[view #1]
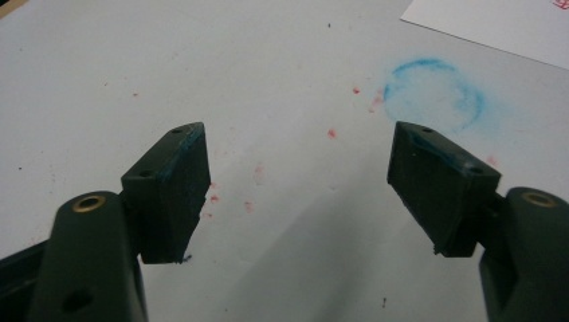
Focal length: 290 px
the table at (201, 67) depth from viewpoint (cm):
19.5
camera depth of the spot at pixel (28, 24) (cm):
27.9
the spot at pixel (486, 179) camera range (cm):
7.3
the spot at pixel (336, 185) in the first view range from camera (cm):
13.7
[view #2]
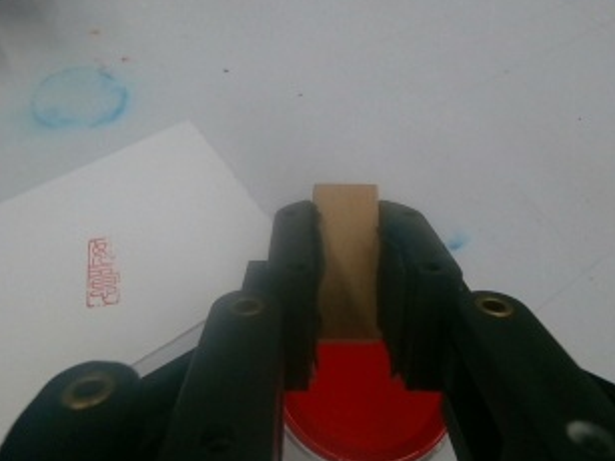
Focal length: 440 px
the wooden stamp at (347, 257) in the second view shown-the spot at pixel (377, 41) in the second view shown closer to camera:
wooden stamp at (347, 257) in the second view shown
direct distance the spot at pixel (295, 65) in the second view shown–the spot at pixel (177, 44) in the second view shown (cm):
7.1
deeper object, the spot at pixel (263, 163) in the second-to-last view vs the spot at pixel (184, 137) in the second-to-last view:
spot at pixel (263, 163) in the second-to-last view
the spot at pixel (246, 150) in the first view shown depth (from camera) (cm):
15.7
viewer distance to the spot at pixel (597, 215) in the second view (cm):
23.0
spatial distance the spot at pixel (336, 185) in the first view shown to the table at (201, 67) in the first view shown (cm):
12.4
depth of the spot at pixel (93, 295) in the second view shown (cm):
18.1
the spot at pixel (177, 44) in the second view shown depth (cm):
25.7
